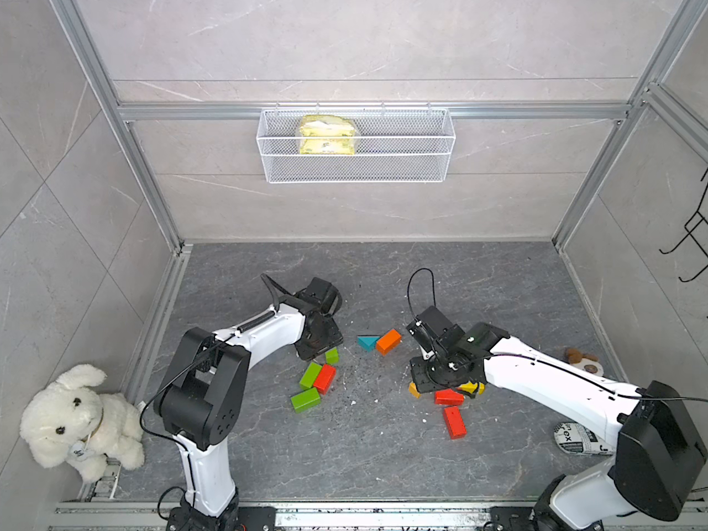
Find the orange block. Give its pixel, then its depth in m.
(389, 341), 0.981 m
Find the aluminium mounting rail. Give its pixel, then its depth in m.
(73, 529), 0.764 m
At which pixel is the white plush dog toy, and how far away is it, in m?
(69, 421), 0.712 m
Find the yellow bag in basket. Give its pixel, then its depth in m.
(320, 135), 0.892 m
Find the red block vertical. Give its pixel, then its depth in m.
(455, 425), 0.869 m
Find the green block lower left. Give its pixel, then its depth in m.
(301, 401), 0.887 m
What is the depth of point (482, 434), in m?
0.870
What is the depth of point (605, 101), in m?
0.934
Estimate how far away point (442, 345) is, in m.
0.650
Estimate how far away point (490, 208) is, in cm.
117.2
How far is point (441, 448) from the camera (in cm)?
84.7
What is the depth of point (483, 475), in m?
0.817
